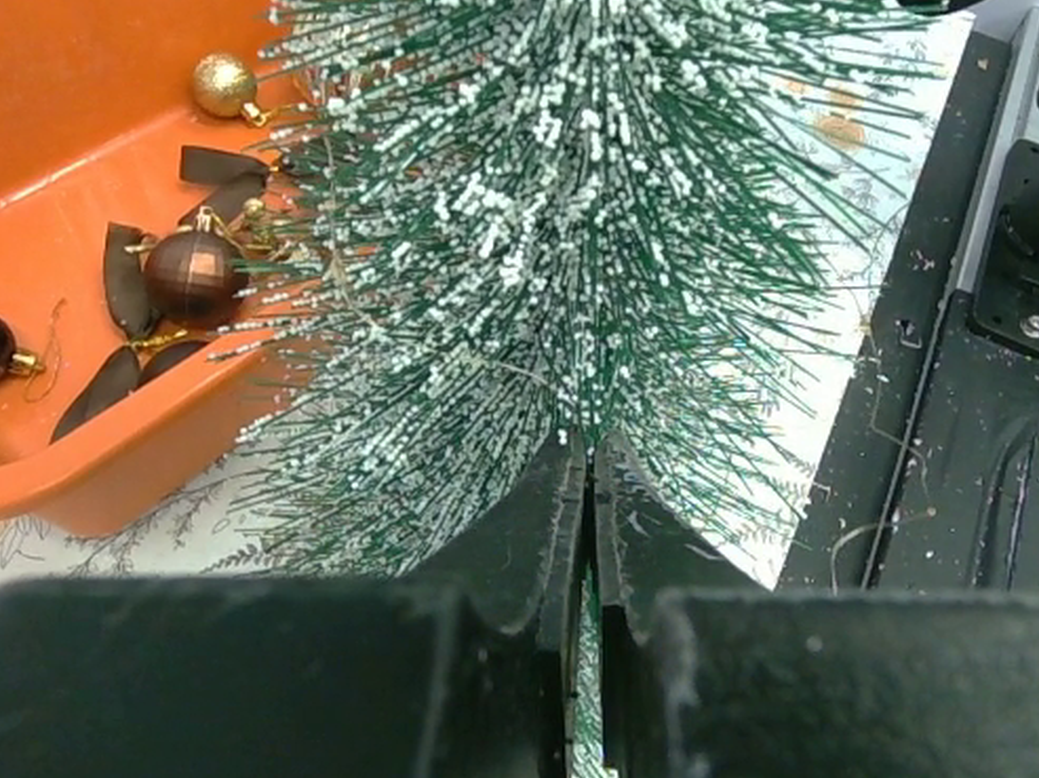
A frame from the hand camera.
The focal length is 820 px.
Which half of the photo would a careless crop have to discard to lose the gold glitter bauble at (222, 81), left or right?
A) right B) left
B
To hide the gold glitter bauble at (222, 81), which half of the photo should you cover, the right or left?
A) right B) left
B
